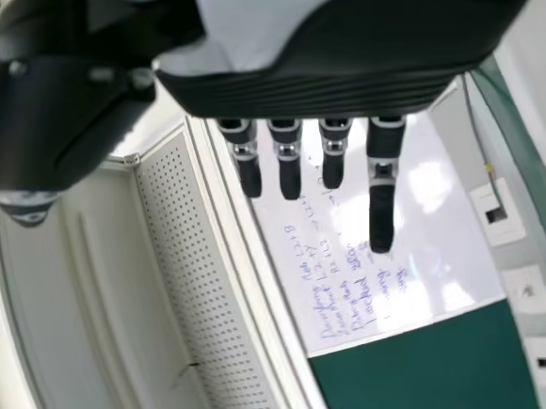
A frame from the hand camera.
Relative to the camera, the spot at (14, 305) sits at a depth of 393 millimeters.
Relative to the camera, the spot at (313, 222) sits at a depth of 569 millimeters.
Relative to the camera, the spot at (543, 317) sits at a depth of 371 millimeters.
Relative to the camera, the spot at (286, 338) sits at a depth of 565 millimeters.
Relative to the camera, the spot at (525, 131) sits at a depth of 371 millimeters.
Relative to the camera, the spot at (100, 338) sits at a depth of 495 millimeters.
